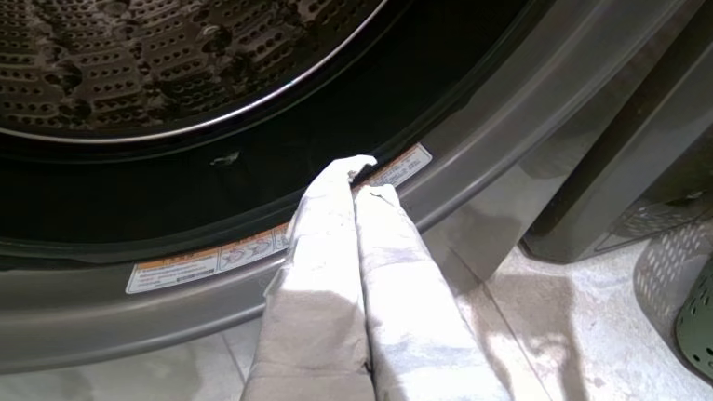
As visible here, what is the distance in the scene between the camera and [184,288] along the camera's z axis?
40.6 cm

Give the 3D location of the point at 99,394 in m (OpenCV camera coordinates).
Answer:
(-0.198, 0.149, 0.443)

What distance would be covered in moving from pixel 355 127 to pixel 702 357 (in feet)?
1.853

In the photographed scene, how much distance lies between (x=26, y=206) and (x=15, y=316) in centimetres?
6.7

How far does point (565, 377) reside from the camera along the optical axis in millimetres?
743

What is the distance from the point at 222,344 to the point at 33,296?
166 mm

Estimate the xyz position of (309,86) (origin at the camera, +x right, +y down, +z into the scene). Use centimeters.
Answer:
(-3.6, -8.3, 45.1)

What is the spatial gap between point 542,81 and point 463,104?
0.072 m

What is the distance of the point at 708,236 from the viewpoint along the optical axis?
2.837 feet

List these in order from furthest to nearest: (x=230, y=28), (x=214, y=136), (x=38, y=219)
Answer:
(x=230, y=28), (x=214, y=136), (x=38, y=219)

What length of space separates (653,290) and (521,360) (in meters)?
0.218

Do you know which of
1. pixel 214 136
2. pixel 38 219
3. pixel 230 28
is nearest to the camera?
pixel 38 219

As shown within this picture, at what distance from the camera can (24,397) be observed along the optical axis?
0.393 meters

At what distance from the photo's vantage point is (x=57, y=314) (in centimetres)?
35.5

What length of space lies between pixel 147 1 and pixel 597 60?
437 mm

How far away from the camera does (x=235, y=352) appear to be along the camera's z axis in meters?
0.496

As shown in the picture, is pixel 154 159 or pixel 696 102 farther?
pixel 696 102

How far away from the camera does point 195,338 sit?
1.384ft

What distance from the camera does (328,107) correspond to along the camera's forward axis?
441 mm

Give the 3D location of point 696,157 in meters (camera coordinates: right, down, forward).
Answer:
(0.344, -0.043, 0.656)

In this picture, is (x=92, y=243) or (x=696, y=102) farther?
(x=696, y=102)

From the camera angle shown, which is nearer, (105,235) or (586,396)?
(105,235)

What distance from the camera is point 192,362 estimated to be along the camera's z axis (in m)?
0.474
